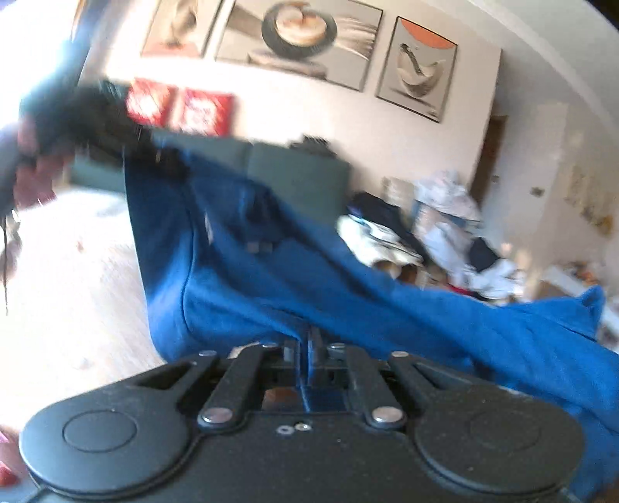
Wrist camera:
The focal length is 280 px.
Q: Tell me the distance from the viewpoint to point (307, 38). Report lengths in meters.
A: 1.35 m
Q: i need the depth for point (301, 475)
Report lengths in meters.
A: 0.04 m
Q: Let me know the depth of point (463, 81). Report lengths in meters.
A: 1.47 m
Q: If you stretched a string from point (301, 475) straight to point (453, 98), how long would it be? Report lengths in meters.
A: 2.14 m
